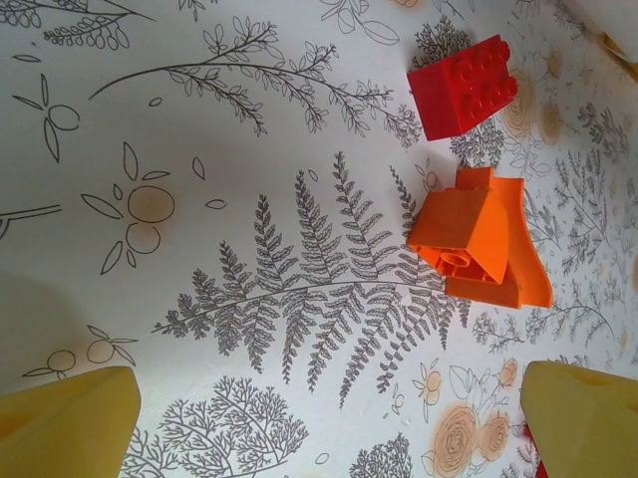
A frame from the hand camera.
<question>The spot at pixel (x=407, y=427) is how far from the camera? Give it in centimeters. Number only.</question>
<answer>18.4</answer>
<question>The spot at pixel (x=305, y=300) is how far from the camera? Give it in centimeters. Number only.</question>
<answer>14.6</answer>
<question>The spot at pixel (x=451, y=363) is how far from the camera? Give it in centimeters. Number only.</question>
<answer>20.2</answer>
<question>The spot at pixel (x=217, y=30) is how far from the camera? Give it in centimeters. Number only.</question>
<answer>12.2</answer>
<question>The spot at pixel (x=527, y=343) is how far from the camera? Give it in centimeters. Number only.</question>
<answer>24.9</answer>
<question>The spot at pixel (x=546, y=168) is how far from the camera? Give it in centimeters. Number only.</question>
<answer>25.1</answer>
